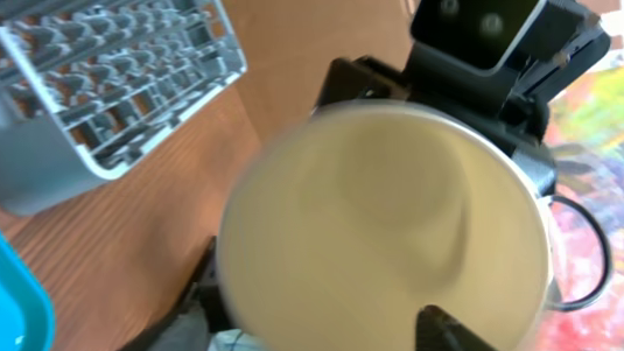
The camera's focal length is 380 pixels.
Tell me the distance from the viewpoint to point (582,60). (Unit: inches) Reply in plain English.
Around 9 inches.
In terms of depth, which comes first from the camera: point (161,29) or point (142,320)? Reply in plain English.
Point (142,320) is closer.
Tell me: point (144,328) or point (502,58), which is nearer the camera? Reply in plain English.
Point (502,58).
